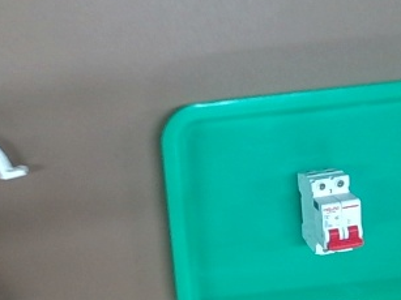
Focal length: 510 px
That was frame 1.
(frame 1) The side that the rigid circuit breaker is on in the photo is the right.
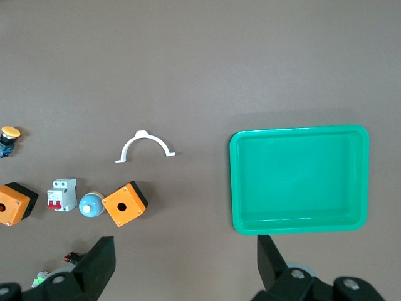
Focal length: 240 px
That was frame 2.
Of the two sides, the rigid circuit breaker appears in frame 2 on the left.
